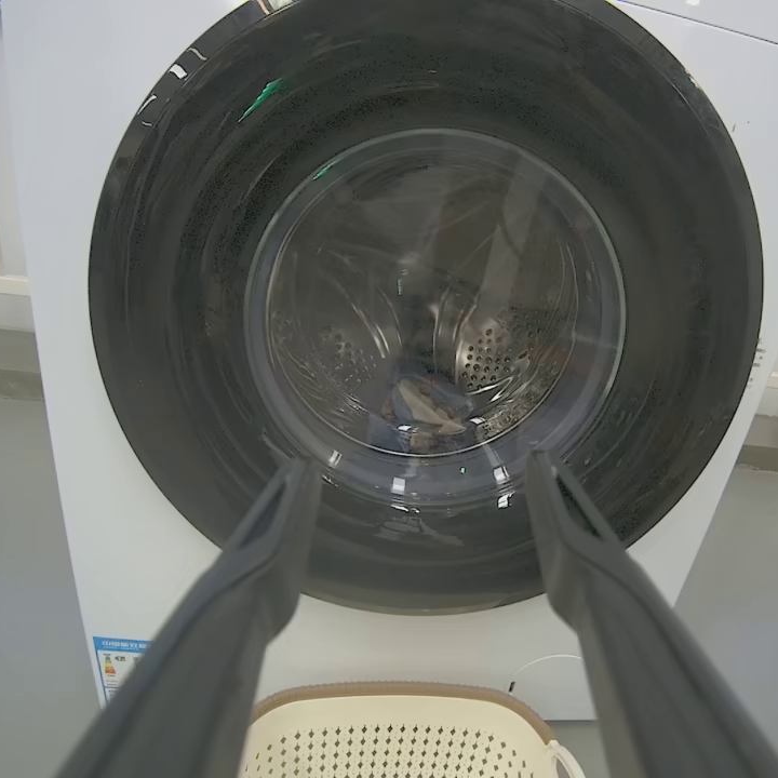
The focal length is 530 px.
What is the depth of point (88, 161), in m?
0.32
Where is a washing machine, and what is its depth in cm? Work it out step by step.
Location: (421, 225)
Edge pixels: (40, 359), (773, 359)
Apparent size = 773 - 40 = 733 px
Real size ≈ 55.5 cm
Distance = focal length · real size / apparent size = 530 · 55.5 / 733 = 40.1 cm
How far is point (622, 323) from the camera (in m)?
0.40
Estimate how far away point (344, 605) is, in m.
0.43
